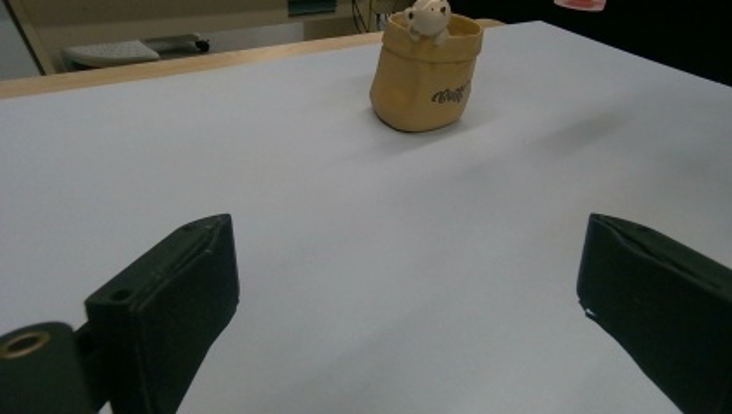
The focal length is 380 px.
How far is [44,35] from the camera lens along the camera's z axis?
3.517 ft

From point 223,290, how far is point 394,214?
0.16 meters

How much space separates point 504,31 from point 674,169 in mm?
353

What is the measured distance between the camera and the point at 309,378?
15.5 centimetres

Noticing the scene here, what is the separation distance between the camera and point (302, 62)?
40.9 cm

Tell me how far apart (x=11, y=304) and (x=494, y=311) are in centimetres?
22.6

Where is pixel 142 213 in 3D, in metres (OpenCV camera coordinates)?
(-0.132, 0.003, 0.219)

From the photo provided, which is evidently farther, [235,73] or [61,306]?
[235,73]

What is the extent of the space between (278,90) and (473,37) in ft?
0.59

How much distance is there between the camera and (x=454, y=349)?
17.0 centimetres

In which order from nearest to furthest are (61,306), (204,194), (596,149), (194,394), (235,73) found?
1. (194,394)
2. (61,306)
3. (204,194)
4. (596,149)
5. (235,73)

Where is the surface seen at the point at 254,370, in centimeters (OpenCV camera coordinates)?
(-4.7, 6.8, 15.6)

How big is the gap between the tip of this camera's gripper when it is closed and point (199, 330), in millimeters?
61

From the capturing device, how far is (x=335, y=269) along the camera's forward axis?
199mm

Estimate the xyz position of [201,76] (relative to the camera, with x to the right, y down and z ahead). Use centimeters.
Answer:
(-16.1, -12.7, 36.3)

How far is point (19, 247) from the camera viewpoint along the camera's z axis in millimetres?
193

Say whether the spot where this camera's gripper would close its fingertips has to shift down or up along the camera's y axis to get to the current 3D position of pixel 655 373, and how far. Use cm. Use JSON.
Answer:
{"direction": "down", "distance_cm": 2.5}

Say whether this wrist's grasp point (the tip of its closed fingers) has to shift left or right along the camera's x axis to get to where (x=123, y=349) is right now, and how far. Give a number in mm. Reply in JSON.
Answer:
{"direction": "left", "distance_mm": 47}

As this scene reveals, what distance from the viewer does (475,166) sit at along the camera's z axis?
0.28 m

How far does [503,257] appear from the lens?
21.6 cm

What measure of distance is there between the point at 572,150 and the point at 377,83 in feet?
0.57

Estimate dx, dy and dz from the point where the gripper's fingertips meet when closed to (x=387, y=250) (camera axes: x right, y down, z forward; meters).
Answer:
(0.002, 0.017, 0.099)

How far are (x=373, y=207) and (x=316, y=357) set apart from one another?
4.11 inches

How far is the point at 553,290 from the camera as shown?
201 mm

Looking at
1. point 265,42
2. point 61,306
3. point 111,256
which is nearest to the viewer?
point 61,306

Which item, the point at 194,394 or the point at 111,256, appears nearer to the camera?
the point at 194,394

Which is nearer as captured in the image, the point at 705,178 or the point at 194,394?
the point at 194,394
